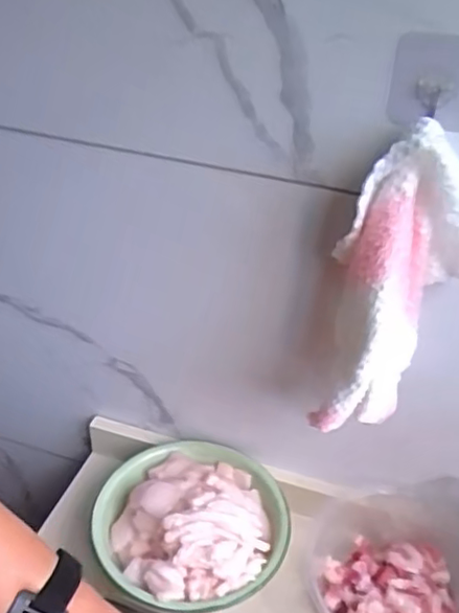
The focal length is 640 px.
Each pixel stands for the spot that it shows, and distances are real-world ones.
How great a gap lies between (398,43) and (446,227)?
0.120m

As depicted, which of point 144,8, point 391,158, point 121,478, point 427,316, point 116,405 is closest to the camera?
point 391,158

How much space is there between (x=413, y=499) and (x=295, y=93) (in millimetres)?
385

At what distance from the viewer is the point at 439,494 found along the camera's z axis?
23.11 inches

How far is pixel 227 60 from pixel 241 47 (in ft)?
0.044

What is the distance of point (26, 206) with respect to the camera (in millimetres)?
588

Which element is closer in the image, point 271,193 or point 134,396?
point 271,193

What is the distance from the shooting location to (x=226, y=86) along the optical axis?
1.473ft

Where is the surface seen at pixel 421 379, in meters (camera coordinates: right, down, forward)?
(0.168, 0.063, 0.556)

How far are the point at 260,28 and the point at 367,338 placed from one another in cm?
21.5

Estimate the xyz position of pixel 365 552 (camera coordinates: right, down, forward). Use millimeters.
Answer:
(124, 225, 577)

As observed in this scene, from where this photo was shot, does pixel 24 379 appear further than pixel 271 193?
Yes

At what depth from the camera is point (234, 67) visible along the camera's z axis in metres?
0.437

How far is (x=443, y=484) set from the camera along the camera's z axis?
58.5 cm

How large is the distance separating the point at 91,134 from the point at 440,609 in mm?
488

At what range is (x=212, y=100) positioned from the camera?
1.507 feet

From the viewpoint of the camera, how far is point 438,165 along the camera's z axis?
394 mm

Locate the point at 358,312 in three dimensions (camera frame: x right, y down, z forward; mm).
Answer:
(92, 4, 457)

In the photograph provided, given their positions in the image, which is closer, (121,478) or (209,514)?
(209,514)

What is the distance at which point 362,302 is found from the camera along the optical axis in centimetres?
44.8

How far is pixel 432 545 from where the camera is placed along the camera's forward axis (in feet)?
1.920

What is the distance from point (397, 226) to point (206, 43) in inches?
7.02

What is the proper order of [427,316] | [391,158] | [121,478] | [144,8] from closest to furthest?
[391,158]
[144,8]
[427,316]
[121,478]
